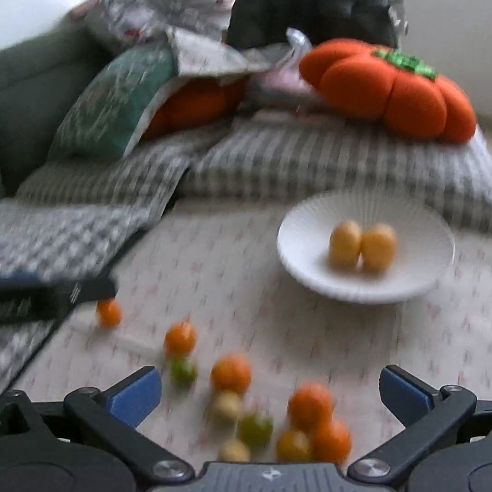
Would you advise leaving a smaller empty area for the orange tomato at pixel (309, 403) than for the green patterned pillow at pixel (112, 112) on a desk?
yes

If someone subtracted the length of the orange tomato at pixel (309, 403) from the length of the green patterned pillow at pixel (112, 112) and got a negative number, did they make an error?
yes

